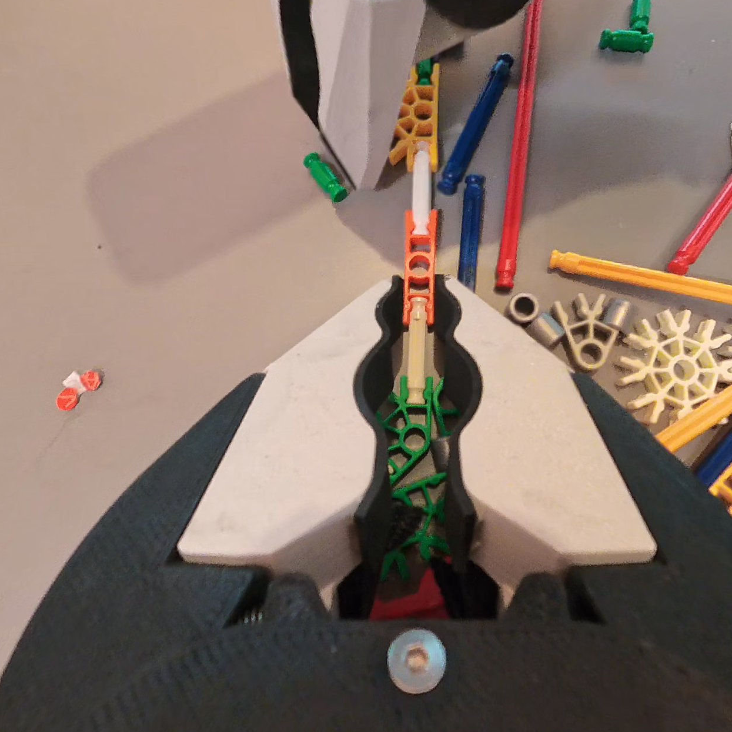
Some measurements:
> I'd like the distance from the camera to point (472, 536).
72 mm.
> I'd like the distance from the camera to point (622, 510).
66 mm.
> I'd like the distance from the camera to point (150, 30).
174 mm.
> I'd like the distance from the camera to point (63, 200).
169 mm.
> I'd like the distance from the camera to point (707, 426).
126 mm.
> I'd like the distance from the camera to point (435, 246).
145 mm.
